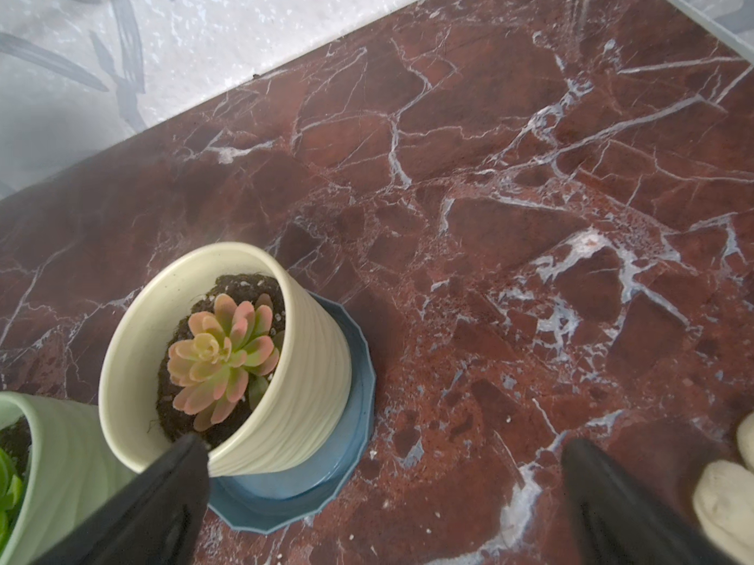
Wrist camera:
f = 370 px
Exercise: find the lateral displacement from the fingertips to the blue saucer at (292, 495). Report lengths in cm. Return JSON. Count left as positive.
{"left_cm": 5.6}
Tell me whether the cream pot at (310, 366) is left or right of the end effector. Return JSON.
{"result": "left"}
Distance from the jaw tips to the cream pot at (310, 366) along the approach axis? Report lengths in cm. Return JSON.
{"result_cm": 7.1}
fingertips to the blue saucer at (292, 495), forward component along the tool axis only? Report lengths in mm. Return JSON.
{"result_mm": 71}
